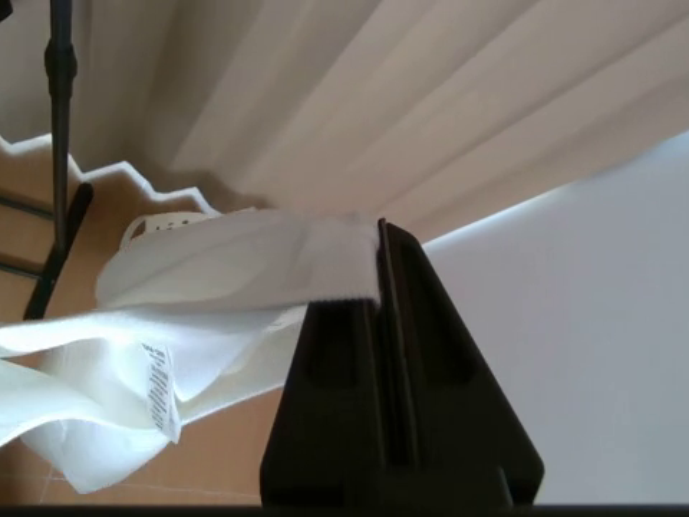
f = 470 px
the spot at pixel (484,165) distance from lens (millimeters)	1042
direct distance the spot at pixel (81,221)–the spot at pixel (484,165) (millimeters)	1007
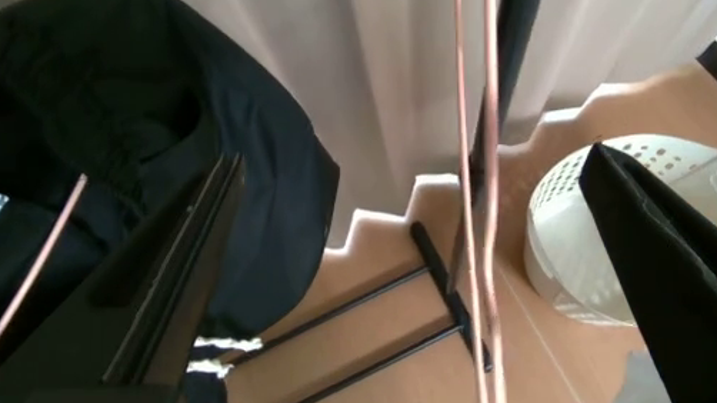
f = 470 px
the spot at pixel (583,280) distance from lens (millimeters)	1093
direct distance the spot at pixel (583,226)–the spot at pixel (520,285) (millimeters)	220
